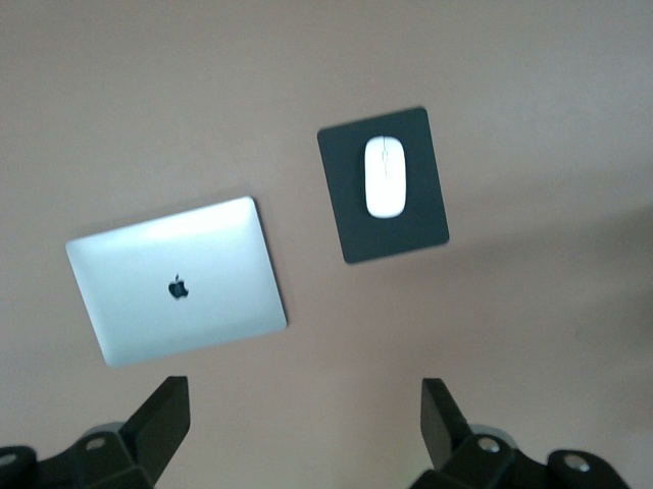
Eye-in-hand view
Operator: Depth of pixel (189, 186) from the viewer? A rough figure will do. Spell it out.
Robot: twenty-three inches
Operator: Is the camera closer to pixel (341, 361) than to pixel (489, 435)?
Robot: nope
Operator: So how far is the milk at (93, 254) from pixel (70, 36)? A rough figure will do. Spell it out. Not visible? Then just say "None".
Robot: None
